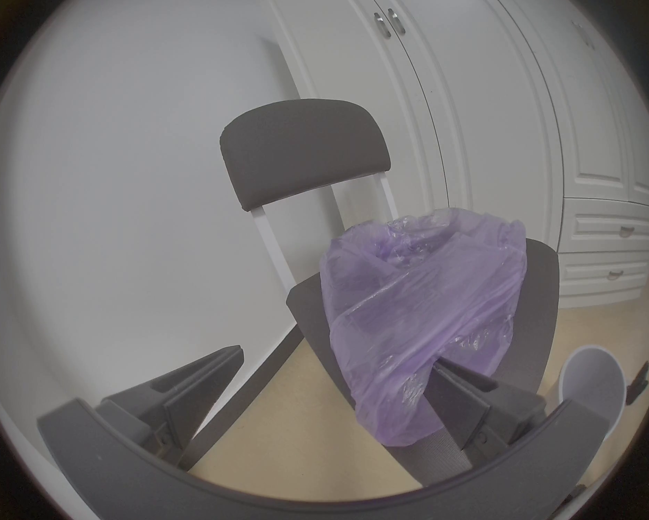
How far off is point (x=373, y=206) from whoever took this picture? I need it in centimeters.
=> 61.9cm
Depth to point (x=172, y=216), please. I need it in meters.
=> 0.393m
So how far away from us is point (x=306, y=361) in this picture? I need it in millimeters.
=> 679mm
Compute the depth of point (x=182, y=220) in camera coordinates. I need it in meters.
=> 0.417m
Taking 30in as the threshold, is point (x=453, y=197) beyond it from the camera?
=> no
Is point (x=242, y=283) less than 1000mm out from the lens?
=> yes
